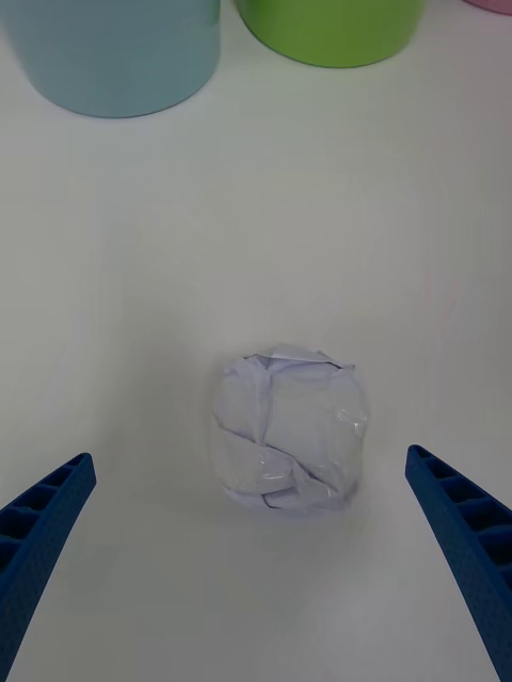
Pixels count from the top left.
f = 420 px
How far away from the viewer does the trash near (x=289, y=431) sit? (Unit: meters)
0.166
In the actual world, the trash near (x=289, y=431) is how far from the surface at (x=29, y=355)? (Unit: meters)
0.152
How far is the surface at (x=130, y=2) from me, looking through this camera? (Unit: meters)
0.231
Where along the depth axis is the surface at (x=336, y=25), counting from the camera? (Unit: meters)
0.293
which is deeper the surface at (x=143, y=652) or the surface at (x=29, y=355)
surface at (x=29, y=355)
